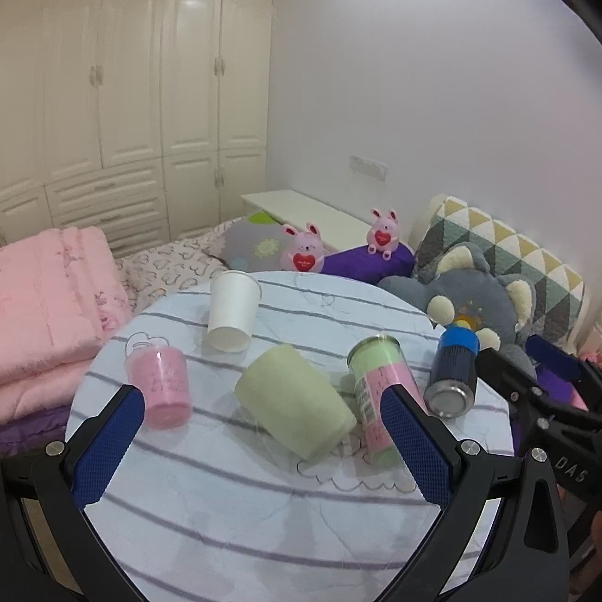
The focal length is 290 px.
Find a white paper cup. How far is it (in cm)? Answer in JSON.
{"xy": [234, 291], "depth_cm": 35.9}
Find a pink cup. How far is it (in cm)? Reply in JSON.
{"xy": [157, 371], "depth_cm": 26.0}
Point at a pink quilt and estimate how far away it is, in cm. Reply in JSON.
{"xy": [28, 308], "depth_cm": 65.3}
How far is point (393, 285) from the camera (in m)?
0.832
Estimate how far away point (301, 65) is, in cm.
130.8
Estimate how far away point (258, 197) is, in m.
1.681
